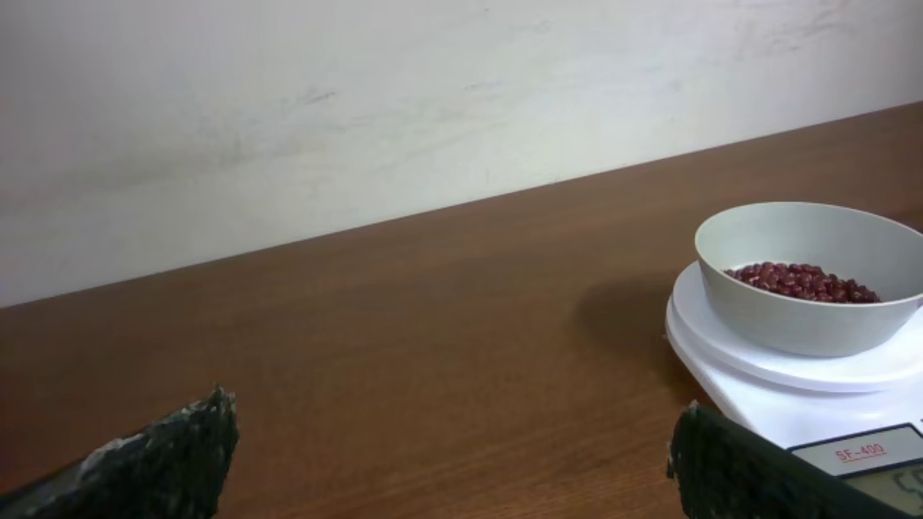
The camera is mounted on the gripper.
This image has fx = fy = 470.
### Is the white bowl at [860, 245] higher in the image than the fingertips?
Yes.

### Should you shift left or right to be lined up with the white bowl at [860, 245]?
From what I can see, right.

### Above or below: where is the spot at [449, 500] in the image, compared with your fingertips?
The spot at [449, 500] appears below the fingertips in the image.

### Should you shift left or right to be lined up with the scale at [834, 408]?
From what I can see, right.

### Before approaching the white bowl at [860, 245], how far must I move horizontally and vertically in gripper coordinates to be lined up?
It's 25.4 centimetres right and 5.0 centimetres down.

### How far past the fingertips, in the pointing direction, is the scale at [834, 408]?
About 12.0 centimetres, forward only.

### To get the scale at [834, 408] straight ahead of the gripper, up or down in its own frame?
The gripper should go down.

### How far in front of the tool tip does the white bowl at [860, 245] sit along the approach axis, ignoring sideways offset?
Around 20.0 centimetres forward.

